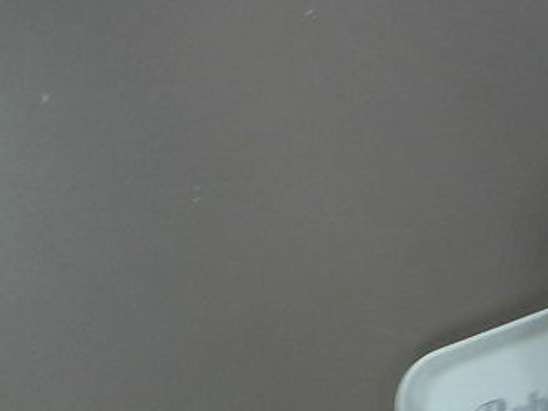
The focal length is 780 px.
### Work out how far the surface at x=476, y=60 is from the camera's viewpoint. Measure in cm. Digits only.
43.8

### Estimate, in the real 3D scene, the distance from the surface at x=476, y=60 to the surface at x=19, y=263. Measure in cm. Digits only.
30.5

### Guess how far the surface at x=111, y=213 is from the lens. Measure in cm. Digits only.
48.4

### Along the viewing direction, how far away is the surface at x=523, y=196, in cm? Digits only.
42.0

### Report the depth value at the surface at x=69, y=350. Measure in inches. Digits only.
18.8

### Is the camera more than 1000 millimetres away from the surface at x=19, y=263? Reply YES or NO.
NO

